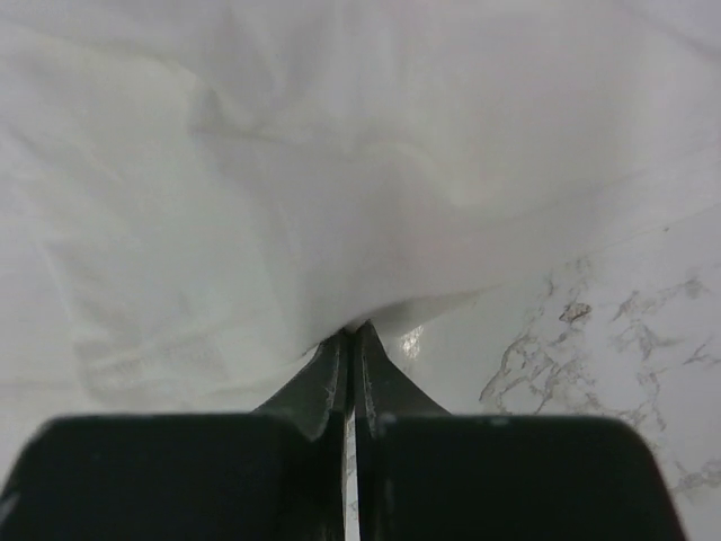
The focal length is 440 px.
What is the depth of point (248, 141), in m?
0.167
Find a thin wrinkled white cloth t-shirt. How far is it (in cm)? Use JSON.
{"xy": [243, 175], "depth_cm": 16.9}
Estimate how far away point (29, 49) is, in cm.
15.9
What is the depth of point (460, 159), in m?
0.170
